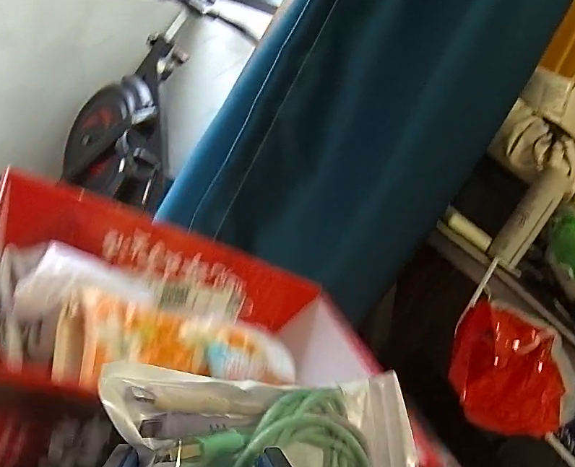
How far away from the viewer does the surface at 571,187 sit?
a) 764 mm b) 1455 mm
a) 764 mm
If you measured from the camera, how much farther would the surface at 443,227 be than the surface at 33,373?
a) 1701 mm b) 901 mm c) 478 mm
c) 478 mm
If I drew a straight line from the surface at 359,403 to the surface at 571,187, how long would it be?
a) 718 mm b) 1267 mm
a) 718 mm
